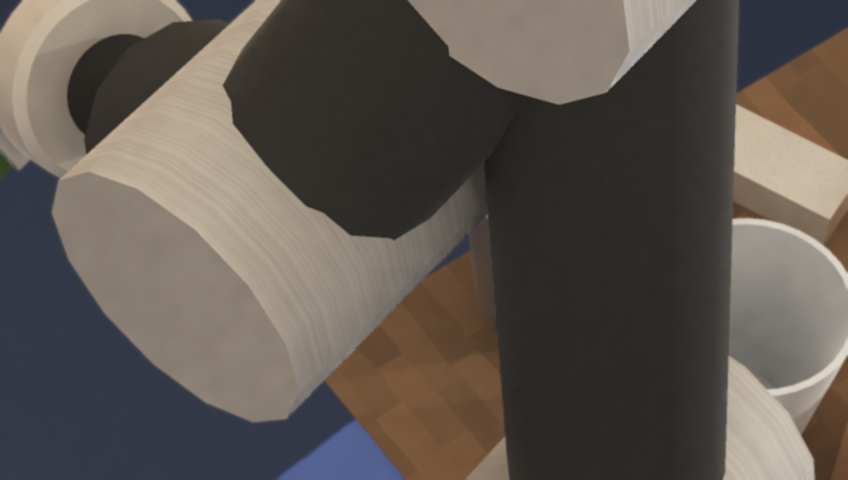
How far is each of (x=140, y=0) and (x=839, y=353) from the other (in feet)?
1.065

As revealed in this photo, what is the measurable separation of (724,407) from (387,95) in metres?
0.228

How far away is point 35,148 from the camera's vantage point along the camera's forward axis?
1.032 m

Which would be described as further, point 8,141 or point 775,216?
point 775,216

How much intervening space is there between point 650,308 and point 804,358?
31.9 centimetres

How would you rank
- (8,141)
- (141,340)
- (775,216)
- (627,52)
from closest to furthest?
(627,52)
(141,340)
(8,141)
(775,216)

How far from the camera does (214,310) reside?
89.6 centimetres

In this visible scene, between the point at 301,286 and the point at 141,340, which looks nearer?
the point at 301,286

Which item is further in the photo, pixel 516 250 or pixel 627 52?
pixel 516 250

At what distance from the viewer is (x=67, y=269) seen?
2.097 metres

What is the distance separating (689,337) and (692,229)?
5.6 cm

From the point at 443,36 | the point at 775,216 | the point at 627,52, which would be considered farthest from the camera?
the point at 775,216

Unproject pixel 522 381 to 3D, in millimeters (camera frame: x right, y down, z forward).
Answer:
(34, 48, 968)

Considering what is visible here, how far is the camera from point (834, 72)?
135.5 cm

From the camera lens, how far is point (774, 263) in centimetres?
120.1

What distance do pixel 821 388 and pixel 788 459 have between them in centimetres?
10.0

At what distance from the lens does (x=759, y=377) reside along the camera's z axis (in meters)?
1.253

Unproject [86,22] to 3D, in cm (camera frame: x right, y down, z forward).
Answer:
(-12.2, -7.9, 102.5)

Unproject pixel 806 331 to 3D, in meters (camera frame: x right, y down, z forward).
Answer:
(0.163, 0.039, 1.212)

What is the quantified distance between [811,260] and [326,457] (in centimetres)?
22.5

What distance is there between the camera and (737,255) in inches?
47.28

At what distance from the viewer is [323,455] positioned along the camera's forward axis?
4.036ft

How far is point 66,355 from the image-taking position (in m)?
2.055
